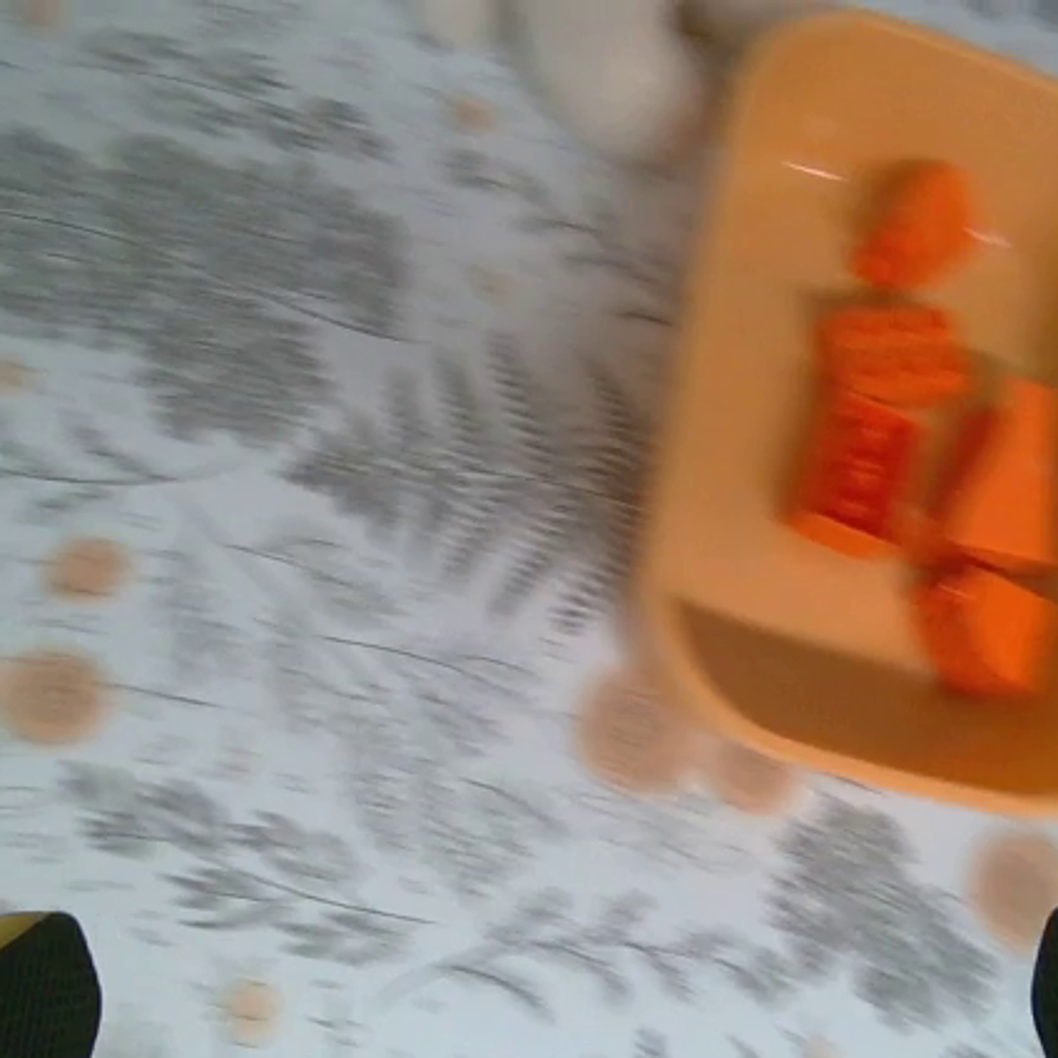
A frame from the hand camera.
[request] Thinking about the actual objects, which is larger, the orange tub at (787, 641) or the orange lego at (919, 237)?
[reply] The orange tub.
[request] Is the orange tub at (787, 641) down or up from the orange lego at (919, 237) as it appears in the image?
[reply] Down.
[request] Must the orange lego at (919, 237) go left or right to be in the horizontal centre of the picture?
[reply] Left.
[request] Holding the camera still, in which sideways direction must the orange tub at (787, 641) be moved to be centred in the image?
[reply] Left.
